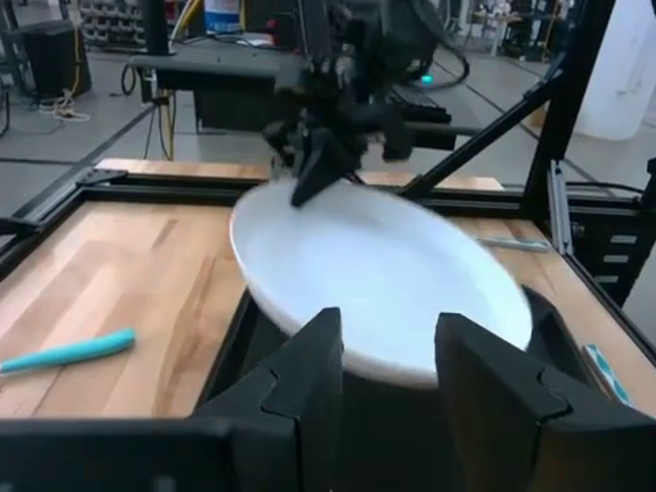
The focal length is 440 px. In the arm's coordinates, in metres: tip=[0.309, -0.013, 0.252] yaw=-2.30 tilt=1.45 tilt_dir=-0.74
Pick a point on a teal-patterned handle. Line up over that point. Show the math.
Teal-patterned handle: at (92, 349)
Where the gripper would land: below the image
Gap right in the image ≈ -0.249 m
Gap up in the image ≈ 0.252 m
Image right, in the arm's axes = (cos(yaw), sin(yaw)) = (cos(-2.30), sin(-2.30)) = (-0.666, -0.746)
Image up, in the arm's axes = (-sin(yaw), cos(yaw)) = (0.746, -0.666)
Move = gap right × image right + gap up × image up = -0.249 × (-0.666, -0.746) + 0.252 × (0.746, -0.666) = (0.354, 0.018) m
Goal = tip + move = (0.309, -0.013) + (0.354, 0.018) = (0.663, 0.005) m
Distance to move = √(0.354² + 0.018²) = 0.354 m
Already lined up (within 0.02 m)? 0.354 ≥ 0.02, so no
